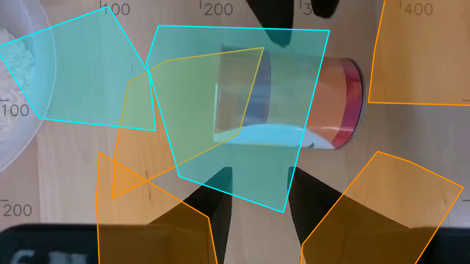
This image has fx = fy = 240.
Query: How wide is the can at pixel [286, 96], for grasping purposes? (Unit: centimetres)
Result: 5.6 cm
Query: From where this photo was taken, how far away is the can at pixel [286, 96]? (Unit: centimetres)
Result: 13.3 cm
